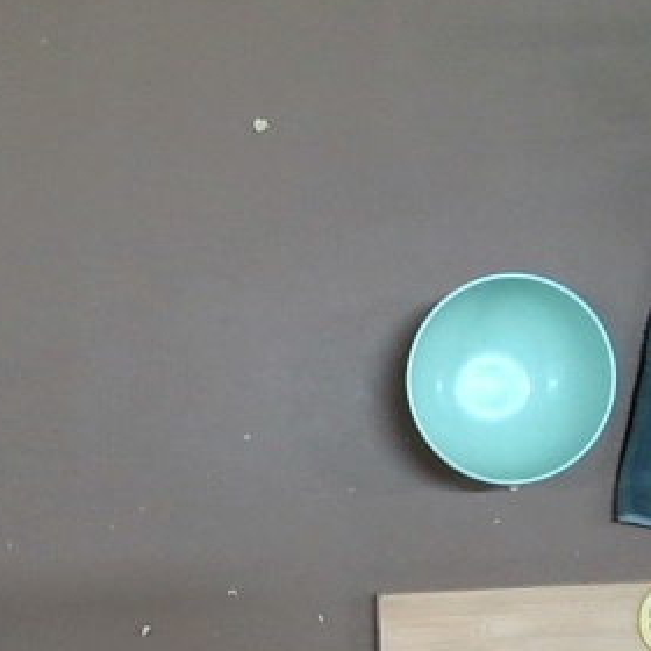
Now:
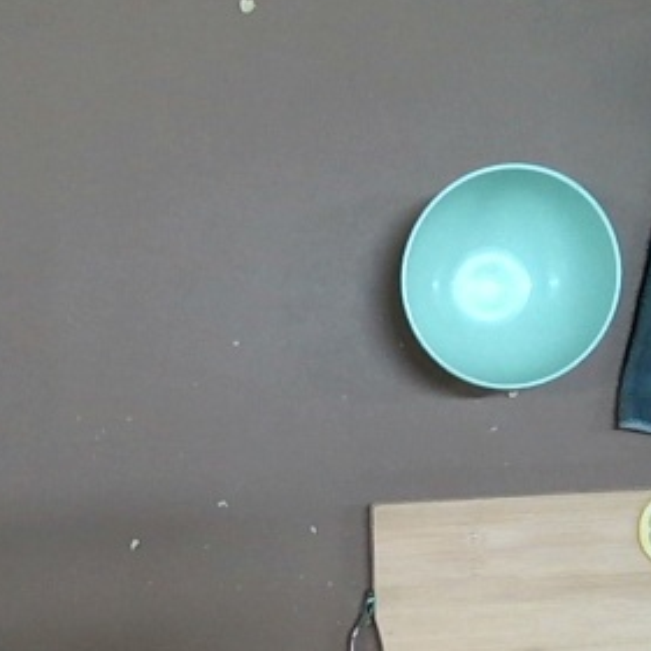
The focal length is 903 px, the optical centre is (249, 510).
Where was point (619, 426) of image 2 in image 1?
[618, 520]
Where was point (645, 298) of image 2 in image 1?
[639, 398]
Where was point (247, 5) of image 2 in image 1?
[261, 125]
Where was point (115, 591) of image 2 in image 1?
out of view
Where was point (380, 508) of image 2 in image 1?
[386, 597]
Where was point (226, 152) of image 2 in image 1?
[240, 258]
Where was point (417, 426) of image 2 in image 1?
[422, 518]
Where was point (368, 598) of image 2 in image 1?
out of view
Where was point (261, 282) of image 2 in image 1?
[272, 380]
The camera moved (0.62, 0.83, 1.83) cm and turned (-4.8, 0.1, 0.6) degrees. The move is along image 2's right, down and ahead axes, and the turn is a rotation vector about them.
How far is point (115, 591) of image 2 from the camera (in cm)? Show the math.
Same point in image 1: out of view, so can't triangulate
Depth by eye ≈ 62.3 cm
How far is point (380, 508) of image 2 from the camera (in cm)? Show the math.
Same point in image 1: (386, 597)
Lens distortion: small
With the camera's turn undone = (386, 597) rotated by (4.8, -0.1, -0.6) degrees = (384, 520)
Shift in y = 520 − 508 = 12 px
Pixels from centre = 520 − 510 = 10 px
Depth = (focal length × move down − pixels from centre × move ahead) ÷ shift = (903 × 0.83 − 10 × 1.83) ÷ 12 = (749.49 − 18.3) ÷ 12 = 731.19 ÷ 12 = 60.9 cm
